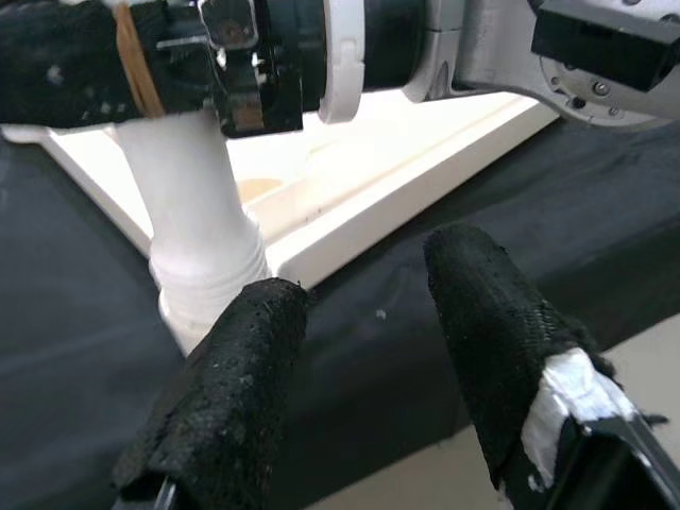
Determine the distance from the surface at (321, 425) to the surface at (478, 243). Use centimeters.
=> 14.2
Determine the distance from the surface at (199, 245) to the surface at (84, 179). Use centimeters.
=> 17.1
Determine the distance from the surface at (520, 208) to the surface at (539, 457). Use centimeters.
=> 24.3
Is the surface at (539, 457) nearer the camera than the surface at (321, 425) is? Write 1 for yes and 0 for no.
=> 1
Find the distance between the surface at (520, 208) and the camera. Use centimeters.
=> 27.7
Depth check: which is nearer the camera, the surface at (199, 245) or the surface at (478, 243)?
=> surface at (478, 243)
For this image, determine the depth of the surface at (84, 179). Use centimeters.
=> 28.1
